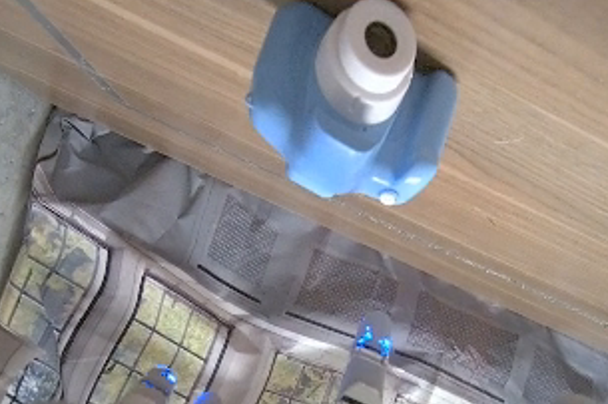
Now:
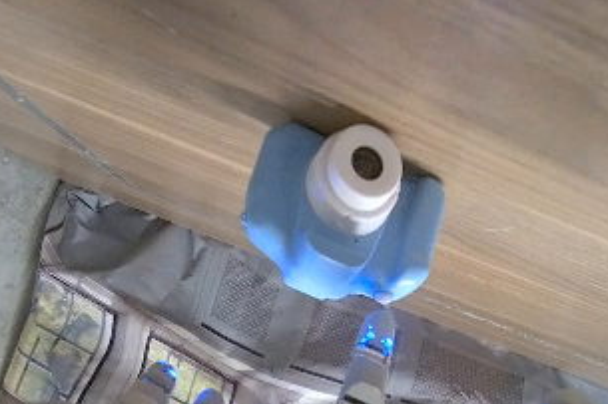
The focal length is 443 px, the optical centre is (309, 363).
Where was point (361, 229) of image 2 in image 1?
[371, 116]
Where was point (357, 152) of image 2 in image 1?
[370, 27]
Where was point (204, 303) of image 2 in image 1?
[201, 244]
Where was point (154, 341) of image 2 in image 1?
[149, 279]
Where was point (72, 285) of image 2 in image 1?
[66, 217]
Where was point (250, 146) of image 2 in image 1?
[255, 38]
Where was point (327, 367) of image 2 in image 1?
[323, 315]
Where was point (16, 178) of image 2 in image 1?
[8, 99]
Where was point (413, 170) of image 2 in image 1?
[426, 60]
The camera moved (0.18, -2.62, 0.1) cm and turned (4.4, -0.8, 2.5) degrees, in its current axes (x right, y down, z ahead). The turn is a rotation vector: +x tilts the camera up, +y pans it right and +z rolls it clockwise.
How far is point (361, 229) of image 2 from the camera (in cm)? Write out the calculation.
Same point in image 1: (371, 116)
Lens distortion: small, but non-square pixels can throw off triangulation
Estimated depth ~ 17.0 cm
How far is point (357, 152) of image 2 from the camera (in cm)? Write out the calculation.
Same point in image 1: (370, 27)
Lens distortion: small, but non-square pixels can throw off triangulation
Estimated depth ~ 16.2 cm
